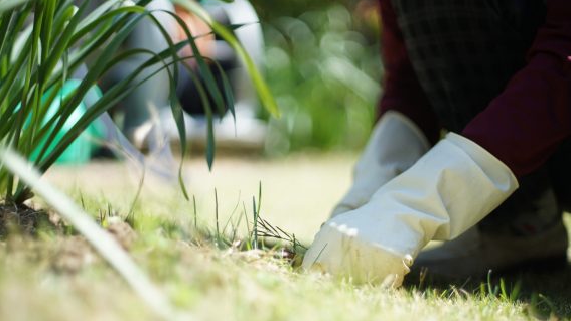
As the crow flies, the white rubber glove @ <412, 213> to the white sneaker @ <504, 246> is 1.0 feet.
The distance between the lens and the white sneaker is 4.6 feet.
